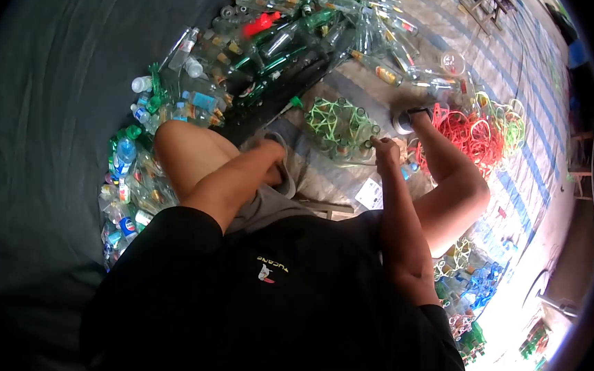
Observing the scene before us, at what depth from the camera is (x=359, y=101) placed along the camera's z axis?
0.814 m

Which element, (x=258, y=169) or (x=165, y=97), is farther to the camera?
(x=165, y=97)

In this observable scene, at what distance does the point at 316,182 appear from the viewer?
849mm

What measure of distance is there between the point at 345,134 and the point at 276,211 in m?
0.374

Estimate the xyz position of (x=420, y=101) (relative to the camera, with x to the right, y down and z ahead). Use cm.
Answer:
(55.4, -35.8, 77.0)

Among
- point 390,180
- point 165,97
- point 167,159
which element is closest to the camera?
point 167,159

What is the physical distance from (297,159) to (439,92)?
728 mm

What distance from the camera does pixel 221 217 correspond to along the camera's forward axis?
0.306 meters

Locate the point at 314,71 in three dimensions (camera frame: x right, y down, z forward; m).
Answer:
(0.083, -0.496, 0.834)

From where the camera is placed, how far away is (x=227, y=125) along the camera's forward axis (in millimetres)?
907

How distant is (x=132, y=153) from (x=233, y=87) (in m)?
0.571

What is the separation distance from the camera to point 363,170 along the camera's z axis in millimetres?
810

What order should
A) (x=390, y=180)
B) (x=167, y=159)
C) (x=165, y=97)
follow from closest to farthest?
(x=167, y=159) < (x=390, y=180) < (x=165, y=97)

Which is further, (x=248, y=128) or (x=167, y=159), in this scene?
(x=248, y=128)

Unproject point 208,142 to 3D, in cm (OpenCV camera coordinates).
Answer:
(-19.5, -9.3, 43.4)

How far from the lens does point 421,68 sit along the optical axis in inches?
27.21

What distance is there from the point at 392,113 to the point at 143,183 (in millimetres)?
1234

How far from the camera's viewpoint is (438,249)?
0.398m

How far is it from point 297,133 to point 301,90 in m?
0.196

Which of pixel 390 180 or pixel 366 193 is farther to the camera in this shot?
pixel 366 193

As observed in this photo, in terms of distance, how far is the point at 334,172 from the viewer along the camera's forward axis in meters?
0.830

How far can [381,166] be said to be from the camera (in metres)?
0.500

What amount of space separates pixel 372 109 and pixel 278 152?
0.485m
